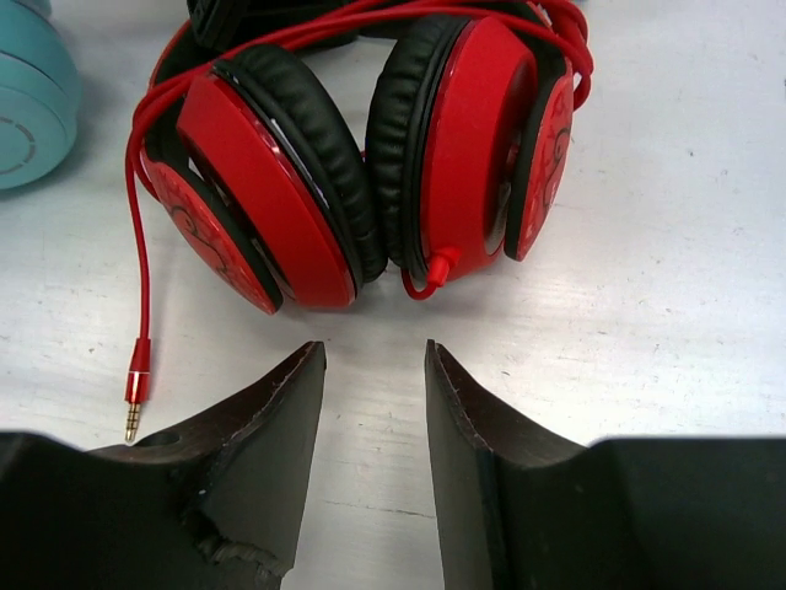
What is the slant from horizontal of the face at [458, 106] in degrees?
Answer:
Approximately 31°.
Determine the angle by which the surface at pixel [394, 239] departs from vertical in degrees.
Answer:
Approximately 18°.
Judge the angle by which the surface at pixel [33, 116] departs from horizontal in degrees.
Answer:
Approximately 85°.
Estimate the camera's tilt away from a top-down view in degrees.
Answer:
Approximately 24°.
